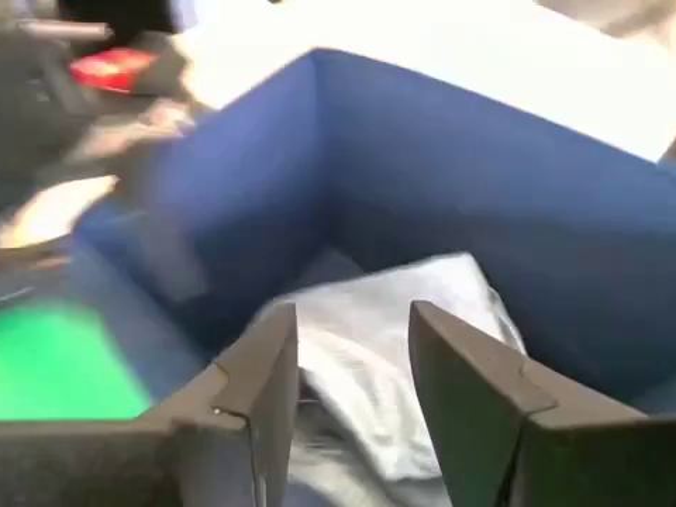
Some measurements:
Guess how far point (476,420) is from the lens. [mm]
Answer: 73 mm from the camera.
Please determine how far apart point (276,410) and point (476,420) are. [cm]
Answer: About 3.2 cm.
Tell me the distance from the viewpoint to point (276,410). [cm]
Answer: 7.4 cm, roughly.
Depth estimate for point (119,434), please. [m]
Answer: Its depth is about 0.033 m.
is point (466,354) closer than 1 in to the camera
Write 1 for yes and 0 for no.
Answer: 0
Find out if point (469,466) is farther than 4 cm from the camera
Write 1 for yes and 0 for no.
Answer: 1
